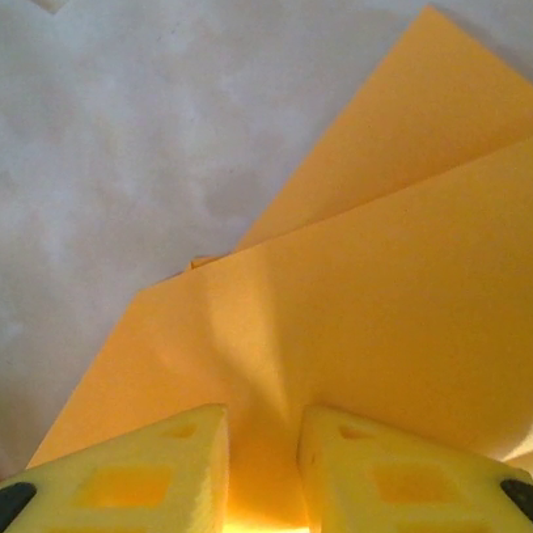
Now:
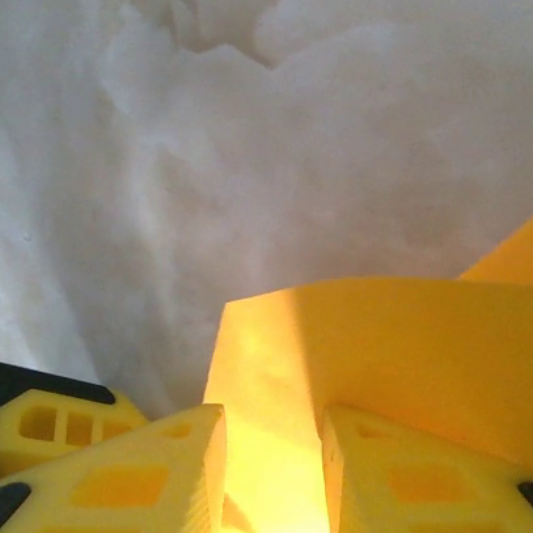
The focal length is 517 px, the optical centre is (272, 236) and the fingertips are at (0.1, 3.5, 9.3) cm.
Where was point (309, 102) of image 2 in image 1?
[99, 52]
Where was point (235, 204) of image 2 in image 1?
[28, 181]
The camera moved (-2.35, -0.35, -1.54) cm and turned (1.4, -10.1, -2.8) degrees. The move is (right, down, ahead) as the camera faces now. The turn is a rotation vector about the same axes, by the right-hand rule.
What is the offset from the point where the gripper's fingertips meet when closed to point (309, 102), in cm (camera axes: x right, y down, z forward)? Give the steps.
Match in image 1: (99, 52)
Lens distortion: small
Without the rotation = (99, 52) rotated by (-1.4, 10.1, 2.8) degrees = (205, 67)
Disparity in x = 205 - 309 = -104 px
Pixels from centre = 205 - 272 = -67 px
Depth = (focal length × move right - pixels from centre × move ahead) / disparity = (517 × (-2.35) - (-67) × (-1.54)) / (-104) = (-1214.95 - 103.18) / (-104) = -1318.13 / (-104) = 12.7 cm
Right of the camera = (x - centre x) × depth / focal length = (309 - 272) × 12.7 / 517 = 0.9 cm
Down from the camera = (y - centre y) × depth / focal length = (102 - 236) × 12.7 / 517 = -3.3 cm
From the fingertips = (right, down, depth) - fingertips = (0.9, -3.3, 12.7) - (0.1, 3.5, 9.3) = (0.8, -6.8, 3.4) cm
Between the fingers? no
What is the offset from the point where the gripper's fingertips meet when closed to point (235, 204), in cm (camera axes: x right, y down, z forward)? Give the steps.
Match in image 1: (28, 181)
Lens distortion: small
Without the rotation = (28, 181) rotated by (-1.4, 10.1, 2.8) degrees = (135, 188)
Disparity in x = 135 - 235 = -100 px
Pixels from centre = 135 - 272 = -137 px
Depth = (focal length × move right - pixels from centre × move ahead) / disparity = (517 × (-2.35) - (-137) × (-1.54)) / (-100) = (-1214.95 - 210.98) / (-100) = -1425.93 / (-100) = 14.3 cm
Right of the camera = (x - centre x) × depth / focal length = (235 - 272) × 14.3 / 517 = -1.0 cm
Down from the camera = (y - centre y) × depth / focal length = (204 - 236) × 14.3 / 517 = -0.9 cm
From the fingertips = (right, down, depth) - fingertips = (-1.0, -0.9, 14.3) - (0.1, 3.5, 9.3) = (-1.1, -4.4, 5.0) cm
Between the fingers? no
